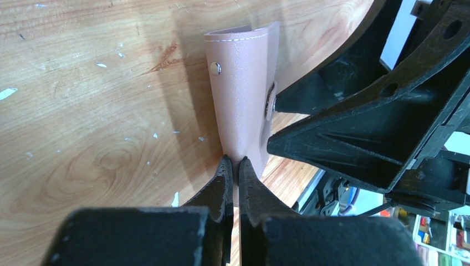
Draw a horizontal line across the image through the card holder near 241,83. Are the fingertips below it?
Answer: yes
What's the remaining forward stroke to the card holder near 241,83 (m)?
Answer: 0.017 m
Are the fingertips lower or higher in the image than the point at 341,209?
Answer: higher
